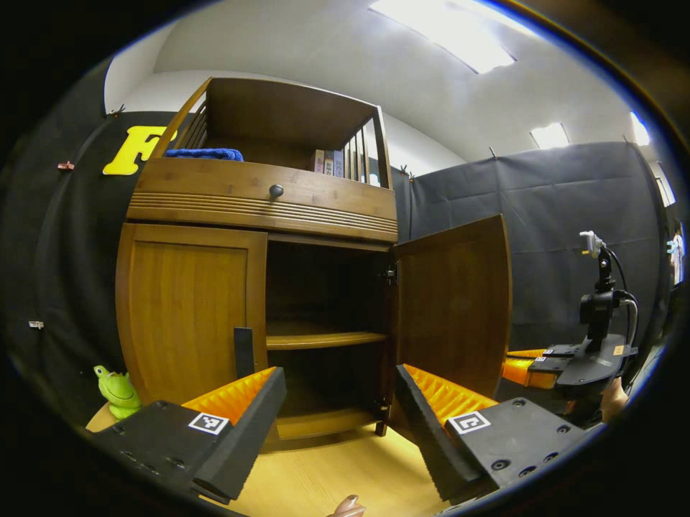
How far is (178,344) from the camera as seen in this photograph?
0.29 m

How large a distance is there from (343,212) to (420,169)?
1919 mm

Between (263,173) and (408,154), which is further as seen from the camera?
(408,154)

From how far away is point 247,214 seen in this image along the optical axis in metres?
0.38

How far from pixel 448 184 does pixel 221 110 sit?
1.29 metres

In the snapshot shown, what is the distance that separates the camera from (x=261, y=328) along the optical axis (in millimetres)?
360

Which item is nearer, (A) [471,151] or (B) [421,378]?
(B) [421,378]

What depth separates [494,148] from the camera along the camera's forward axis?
7.299 feet

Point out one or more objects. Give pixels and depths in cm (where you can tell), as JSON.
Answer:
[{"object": "yellow table", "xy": [340, 466]}, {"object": "wooden cabinet", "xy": [260, 286], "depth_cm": 37.0}]

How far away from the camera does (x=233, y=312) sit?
1.131ft

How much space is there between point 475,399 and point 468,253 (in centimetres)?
29.8

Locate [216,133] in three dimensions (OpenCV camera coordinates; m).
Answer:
(-0.518, -0.583, 0.703)

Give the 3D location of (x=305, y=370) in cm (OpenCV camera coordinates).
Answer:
(-14.7, 48.9, 78.2)

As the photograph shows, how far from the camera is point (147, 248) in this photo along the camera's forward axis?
28.5 cm

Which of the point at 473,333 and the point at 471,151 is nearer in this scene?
the point at 473,333

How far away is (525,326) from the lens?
776 millimetres

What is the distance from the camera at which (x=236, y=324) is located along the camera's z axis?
344mm

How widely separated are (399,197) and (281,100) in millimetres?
1036
